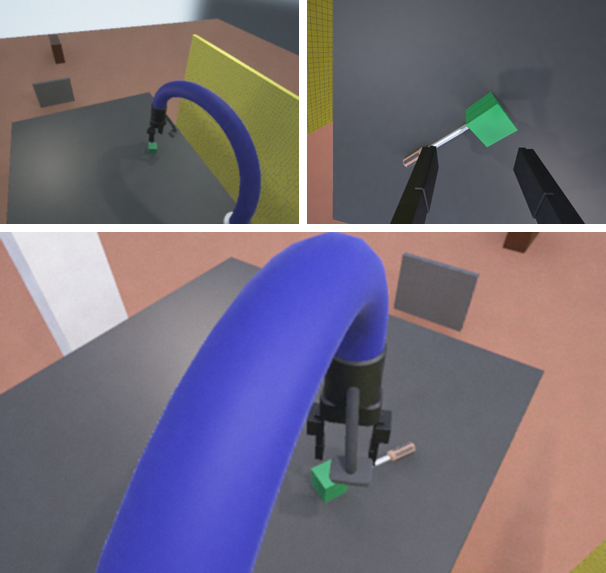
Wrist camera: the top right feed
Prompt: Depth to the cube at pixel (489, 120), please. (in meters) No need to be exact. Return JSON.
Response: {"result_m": 0.14}

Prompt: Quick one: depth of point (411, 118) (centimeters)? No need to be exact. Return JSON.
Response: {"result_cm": 19}

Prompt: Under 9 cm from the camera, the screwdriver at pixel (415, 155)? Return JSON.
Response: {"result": false}

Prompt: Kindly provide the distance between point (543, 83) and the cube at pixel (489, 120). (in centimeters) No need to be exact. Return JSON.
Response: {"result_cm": 9}

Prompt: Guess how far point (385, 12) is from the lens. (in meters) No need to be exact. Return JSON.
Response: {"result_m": 0.13}

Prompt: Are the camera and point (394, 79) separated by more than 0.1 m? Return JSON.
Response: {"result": true}

